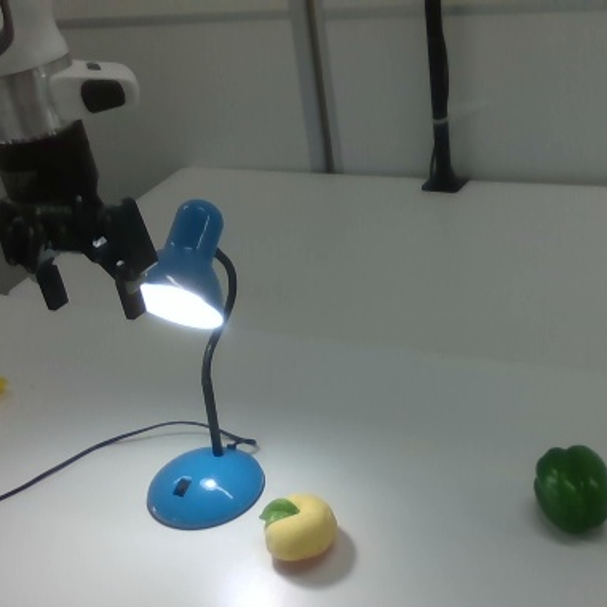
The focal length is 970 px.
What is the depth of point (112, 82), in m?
0.746
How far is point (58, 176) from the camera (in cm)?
76.2
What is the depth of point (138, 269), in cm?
79.1
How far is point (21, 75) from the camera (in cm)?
71.4
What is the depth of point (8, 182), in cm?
77.1
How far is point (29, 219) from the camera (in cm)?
82.1
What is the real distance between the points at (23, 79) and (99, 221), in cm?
13.2
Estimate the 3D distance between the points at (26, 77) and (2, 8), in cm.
5.6
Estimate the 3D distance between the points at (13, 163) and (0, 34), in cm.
11.1
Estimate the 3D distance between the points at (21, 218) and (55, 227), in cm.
4.5
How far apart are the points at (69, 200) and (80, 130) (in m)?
0.056
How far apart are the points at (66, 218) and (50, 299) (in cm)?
9.9
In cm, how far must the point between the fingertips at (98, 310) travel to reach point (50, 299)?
4.7
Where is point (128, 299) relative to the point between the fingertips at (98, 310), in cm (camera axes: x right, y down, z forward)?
3.5, -0.7, -3.9
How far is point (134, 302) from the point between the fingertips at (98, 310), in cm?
5.6
